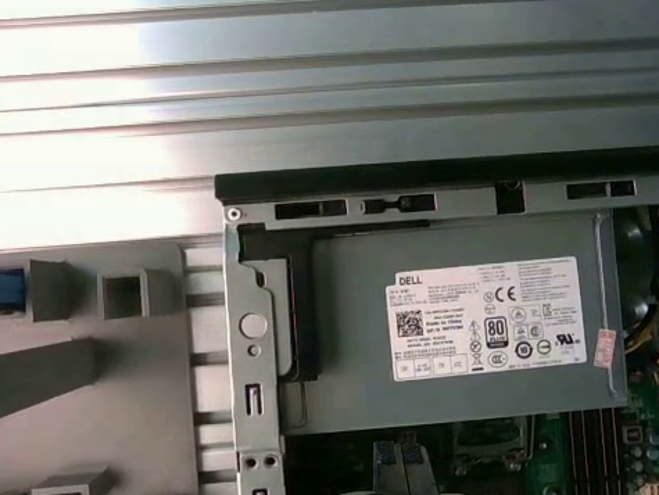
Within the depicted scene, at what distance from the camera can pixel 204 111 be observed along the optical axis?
38.6cm

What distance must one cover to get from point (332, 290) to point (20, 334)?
0.863 ft

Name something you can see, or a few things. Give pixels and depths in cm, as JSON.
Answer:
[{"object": "grey fixture", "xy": [99, 379], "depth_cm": 37.1}]

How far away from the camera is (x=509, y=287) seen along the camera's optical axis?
0.704 ft

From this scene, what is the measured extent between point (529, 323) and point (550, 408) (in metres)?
0.035

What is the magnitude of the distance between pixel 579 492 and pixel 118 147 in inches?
15.15

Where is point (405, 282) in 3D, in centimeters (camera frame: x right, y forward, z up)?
(3.0, 21.6, -1.4)

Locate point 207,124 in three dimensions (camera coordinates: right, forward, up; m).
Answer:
(-0.084, 0.385, 0.085)

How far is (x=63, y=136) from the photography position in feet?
1.273

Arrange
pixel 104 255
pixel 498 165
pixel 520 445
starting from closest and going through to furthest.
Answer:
1. pixel 498 165
2. pixel 520 445
3. pixel 104 255

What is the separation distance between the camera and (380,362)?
0.214m

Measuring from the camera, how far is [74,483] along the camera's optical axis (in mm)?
349

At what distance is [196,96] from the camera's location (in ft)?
1.268

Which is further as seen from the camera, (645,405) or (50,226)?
(50,226)

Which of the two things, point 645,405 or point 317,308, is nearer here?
point 317,308

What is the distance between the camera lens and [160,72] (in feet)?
1.274

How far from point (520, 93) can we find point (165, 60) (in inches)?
9.79

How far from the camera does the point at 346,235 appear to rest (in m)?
0.217
